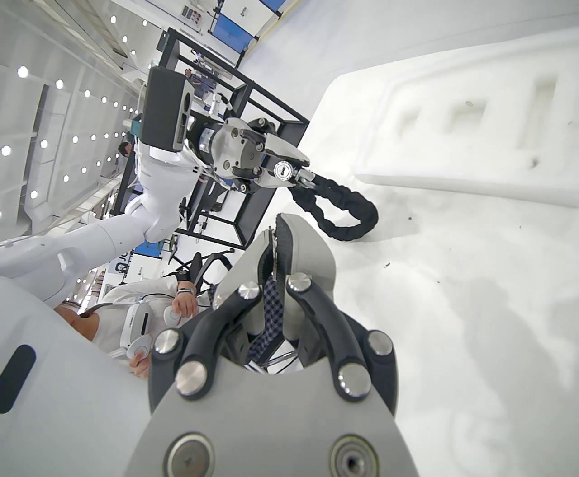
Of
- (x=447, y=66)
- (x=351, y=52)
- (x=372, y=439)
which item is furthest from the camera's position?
(x=351, y=52)

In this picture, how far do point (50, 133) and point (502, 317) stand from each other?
6.491 m

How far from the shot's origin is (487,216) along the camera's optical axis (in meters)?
0.255

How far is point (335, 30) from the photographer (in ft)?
6.667

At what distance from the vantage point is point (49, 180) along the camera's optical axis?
4426 mm

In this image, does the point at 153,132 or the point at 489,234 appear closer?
the point at 153,132

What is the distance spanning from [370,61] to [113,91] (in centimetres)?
632.2

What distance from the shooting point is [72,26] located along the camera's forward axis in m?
3.477

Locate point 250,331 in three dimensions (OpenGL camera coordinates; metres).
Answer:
(-0.012, -0.040, -0.083)

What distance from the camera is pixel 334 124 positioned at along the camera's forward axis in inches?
22.98

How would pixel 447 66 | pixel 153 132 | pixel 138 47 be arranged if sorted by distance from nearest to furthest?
pixel 153 132
pixel 447 66
pixel 138 47

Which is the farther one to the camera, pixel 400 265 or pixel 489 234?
pixel 400 265

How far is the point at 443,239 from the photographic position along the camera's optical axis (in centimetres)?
29.1

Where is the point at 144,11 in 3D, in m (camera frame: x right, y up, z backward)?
(-2.529, 4.061, -3.662)

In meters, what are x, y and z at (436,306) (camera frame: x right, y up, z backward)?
(0.210, -0.105, -0.274)

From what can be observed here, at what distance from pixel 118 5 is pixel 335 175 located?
6.542 meters

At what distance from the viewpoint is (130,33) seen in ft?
14.855

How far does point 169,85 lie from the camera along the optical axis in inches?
7.18

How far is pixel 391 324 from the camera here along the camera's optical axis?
316mm

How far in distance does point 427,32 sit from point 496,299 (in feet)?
5.405

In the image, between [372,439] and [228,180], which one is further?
[228,180]

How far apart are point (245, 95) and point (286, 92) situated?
6.332 ft

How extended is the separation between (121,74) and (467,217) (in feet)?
23.872
